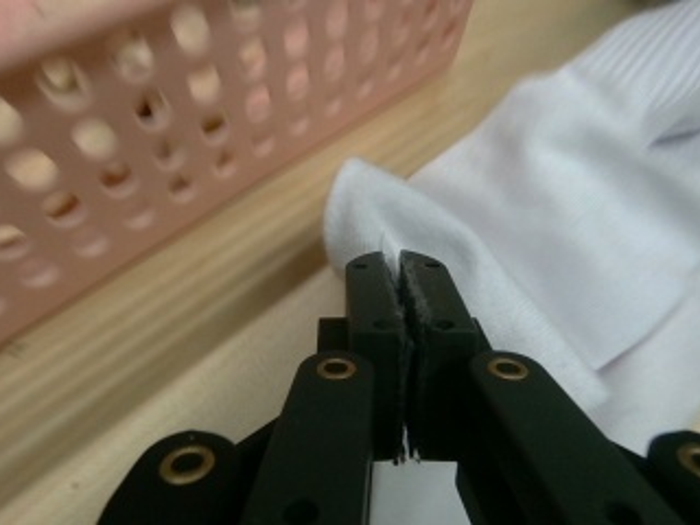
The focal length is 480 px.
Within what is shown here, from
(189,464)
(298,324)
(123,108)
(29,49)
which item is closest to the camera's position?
(189,464)

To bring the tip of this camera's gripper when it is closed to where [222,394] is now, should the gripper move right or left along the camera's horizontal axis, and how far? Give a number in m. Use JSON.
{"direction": "left", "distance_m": 0.047}

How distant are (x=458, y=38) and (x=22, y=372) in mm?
195

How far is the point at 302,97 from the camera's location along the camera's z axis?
5.97 inches

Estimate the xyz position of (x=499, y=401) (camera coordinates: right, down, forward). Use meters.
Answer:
(0.020, 0.019, 0.064)

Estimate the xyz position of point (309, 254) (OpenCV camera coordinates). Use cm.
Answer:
(-1.4, -0.3, 16.1)

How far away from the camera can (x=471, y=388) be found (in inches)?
2.81

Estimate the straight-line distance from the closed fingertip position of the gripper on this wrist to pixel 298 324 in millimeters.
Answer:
45

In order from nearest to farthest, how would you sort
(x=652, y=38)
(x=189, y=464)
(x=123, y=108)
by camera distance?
1. (x=189, y=464)
2. (x=123, y=108)
3. (x=652, y=38)

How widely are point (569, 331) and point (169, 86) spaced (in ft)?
0.430

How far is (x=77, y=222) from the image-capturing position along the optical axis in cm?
12.4

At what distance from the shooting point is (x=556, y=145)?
0.168 meters

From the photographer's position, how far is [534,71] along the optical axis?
0.211m

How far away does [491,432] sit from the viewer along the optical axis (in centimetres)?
6.4

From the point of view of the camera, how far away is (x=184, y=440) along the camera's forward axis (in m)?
0.060

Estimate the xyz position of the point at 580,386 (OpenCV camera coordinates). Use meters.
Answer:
(0.059, 0.032, 0.121)

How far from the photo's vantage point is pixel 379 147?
18.5cm

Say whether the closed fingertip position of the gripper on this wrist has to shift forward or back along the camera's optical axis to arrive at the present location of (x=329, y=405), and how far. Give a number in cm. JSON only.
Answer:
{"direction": "back", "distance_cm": 5.0}

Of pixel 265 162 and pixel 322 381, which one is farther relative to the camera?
pixel 265 162

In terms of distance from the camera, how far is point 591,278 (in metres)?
0.152

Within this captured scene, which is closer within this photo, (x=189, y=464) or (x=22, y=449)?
(x=189, y=464)

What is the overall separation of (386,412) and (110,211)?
9.6 centimetres

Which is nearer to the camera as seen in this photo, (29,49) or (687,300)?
(29,49)

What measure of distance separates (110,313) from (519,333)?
0.121 metres

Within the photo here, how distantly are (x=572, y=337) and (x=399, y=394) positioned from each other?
0.084 m

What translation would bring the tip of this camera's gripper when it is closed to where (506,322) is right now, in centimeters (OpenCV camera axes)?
(3.2, 0.9, 1.4)

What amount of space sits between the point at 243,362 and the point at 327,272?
1.54 inches
